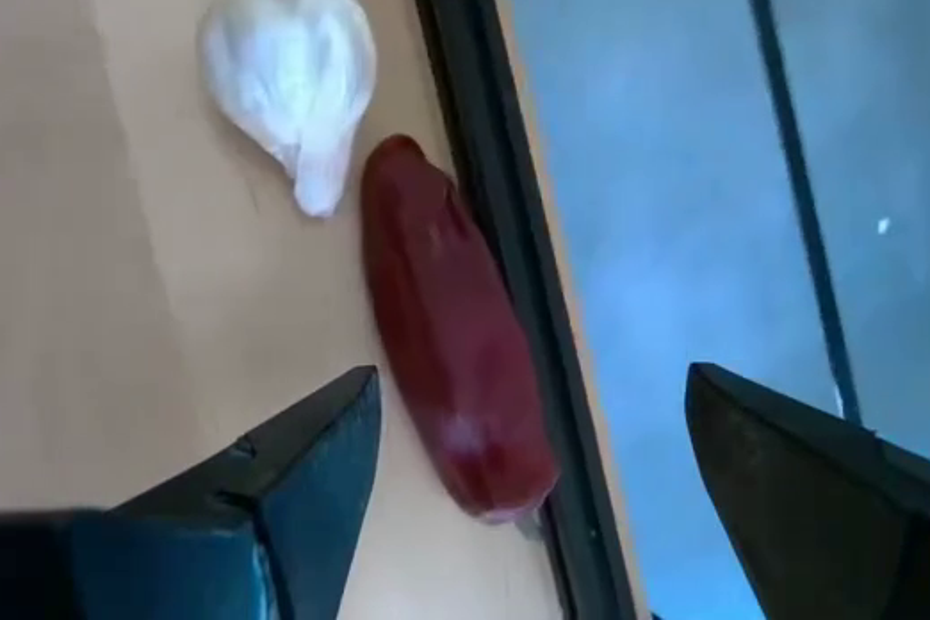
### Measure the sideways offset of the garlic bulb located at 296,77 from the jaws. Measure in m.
Left by 0.057m.

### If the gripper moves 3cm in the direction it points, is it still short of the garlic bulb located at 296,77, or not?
Yes.

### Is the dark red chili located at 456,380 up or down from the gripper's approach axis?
Down.

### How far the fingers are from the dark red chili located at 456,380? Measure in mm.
About 70mm.

